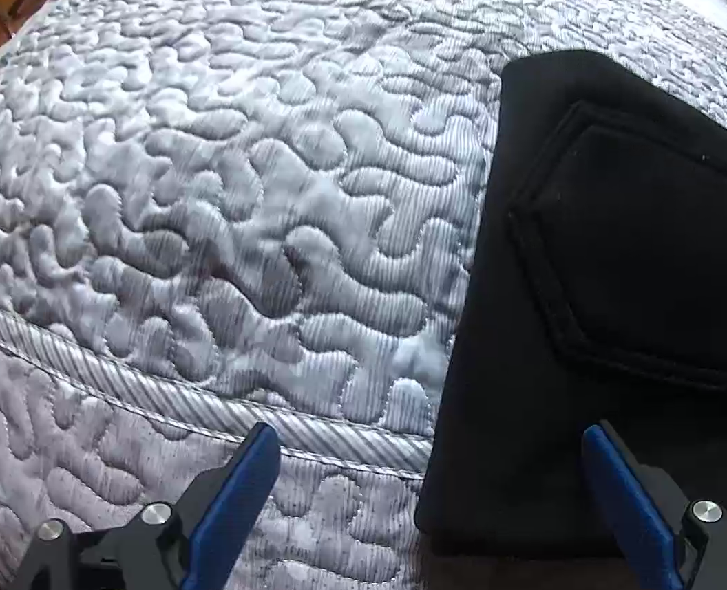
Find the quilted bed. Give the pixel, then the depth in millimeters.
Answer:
(211, 199), 163 millimeters

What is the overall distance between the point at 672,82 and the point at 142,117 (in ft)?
1.253

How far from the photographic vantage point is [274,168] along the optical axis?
16.9cm

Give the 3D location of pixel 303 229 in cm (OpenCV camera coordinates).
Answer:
(-2.4, -2.5, 16.2)

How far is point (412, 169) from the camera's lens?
0.571ft

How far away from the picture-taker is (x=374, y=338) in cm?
15.3

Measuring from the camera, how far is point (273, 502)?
0.131 m

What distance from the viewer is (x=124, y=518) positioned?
12.1cm

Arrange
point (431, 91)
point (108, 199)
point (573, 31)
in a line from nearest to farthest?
point (108, 199), point (431, 91), point (573, 31)

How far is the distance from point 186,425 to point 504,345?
112mm

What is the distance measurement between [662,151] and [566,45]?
17.4 centimetres

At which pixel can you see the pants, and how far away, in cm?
(652, 309), 10.5 cm

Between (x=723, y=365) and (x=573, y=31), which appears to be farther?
(x=573, y=31)

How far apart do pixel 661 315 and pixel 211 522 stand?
0.435 ft

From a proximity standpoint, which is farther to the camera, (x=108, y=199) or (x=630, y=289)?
(x=108, y=199)

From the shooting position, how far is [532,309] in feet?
0.370

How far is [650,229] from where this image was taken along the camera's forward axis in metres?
0.108

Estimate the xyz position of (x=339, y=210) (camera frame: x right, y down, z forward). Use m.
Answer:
(-0.010, -0.034, 0.166)

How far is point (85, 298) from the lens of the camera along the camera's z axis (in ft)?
0.490
